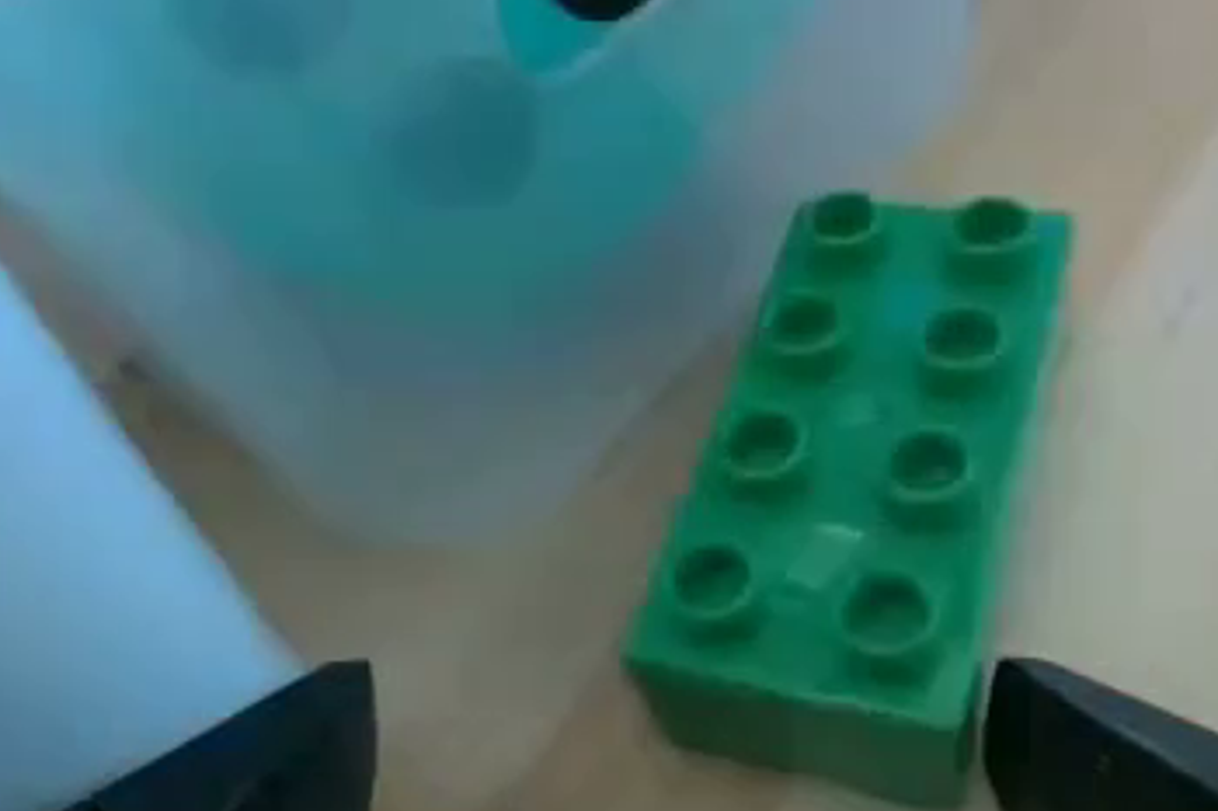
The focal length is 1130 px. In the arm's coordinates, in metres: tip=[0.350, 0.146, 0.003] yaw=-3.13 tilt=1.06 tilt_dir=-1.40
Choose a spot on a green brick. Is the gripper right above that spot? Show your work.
Green brick: pixel (850, 492)
Spot straight below the gripper: (703, 714)
Offset right in the picture ≈ 0.017 m
Offset up in the picture ≈ 0.018 m
Picture right, in the arm's axes = (cos(yaw), sin(yaw)) = (cos(-3.13), sin(-3.13)) = (-1.000, -0.012)
Picture up, in the arm's axes = (-sin(yaw), cos(yaw)) = (0.012, -1.000)
Move = offset right × picture right + offset up × picture up = 0.017 × (-1.000, -0.012) + 0.018 × (0.012, -1.000) = (-0.017, -0.018) m
Goal = tip + move = (0.350, 0.146) + (-0.017, -0.018) = (0.333, 0.128) m
Distance to move = √((-0.017)² + (-0.018)²) = 0.025 m
Lined up (within 0.02 m)? 0.025 ≥ 0.02, so no
